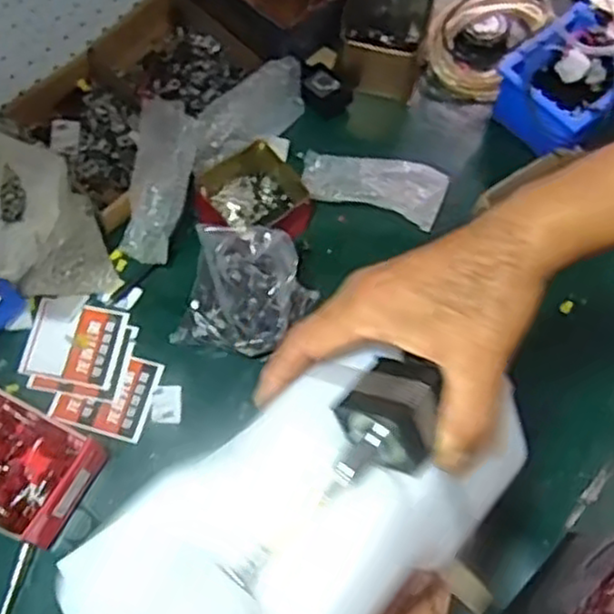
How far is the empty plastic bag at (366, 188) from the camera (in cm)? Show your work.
Edge pixels: (304, 162), (443, 203)
Real size ≈ 16.4 cm
Size in the image = sqrt((443 - 304)^2 + (203 - 162)^2) = 145 px
Focal length ≈ 710 px
Distance from the camera = focal length * real size / size in the image = 710 * 16.4 / 145 = 80.3 cm
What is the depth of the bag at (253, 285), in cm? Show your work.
Edge pixels: (190, 295), (318, 295)
Real size ≈ 13.1 cm
Size in the image = 318 - 190 = 128 px
Distance from the camera = focal length * real size / size in the image = 710 * 13.1 / 128 = 72.7 cm
